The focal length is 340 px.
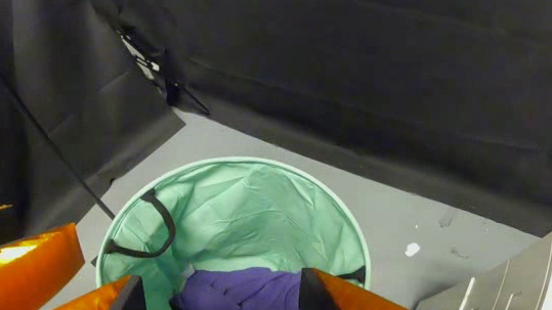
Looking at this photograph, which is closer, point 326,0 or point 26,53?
point 326,0

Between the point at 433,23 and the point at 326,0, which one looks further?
the point at 326,0

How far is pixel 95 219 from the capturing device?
96.0cm

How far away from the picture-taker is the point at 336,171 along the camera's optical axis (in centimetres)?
89.7

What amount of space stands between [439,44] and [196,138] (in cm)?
83.0

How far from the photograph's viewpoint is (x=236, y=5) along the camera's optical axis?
73.9cm

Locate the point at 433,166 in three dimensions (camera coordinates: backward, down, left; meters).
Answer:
(-0.789, 0.036, -0.416)

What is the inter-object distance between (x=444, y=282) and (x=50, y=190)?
123.6 centimetres

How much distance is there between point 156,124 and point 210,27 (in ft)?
1.554

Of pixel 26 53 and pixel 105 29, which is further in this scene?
pixel 105 29

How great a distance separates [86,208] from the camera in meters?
0.995

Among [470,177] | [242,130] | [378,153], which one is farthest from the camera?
[242,130]

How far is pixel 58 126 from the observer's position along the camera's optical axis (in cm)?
94.8

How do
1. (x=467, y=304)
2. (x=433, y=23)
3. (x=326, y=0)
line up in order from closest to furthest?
(x=467, y=304) → (x=433, y=23) → (x=326, y=0)

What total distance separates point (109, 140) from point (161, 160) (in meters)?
0.223

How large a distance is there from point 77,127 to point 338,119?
86.6 cm

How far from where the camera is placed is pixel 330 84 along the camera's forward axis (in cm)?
78.7

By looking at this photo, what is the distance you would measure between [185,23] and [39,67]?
1.709 feet

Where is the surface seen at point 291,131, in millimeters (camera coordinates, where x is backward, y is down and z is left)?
(-968, -78, -47)

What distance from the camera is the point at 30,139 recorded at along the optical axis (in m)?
0.812

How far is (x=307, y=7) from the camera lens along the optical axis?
2.161 ft

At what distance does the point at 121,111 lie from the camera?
1.070 metres

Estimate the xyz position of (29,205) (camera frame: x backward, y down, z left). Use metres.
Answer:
(-0.950, 0.227, 0.899)
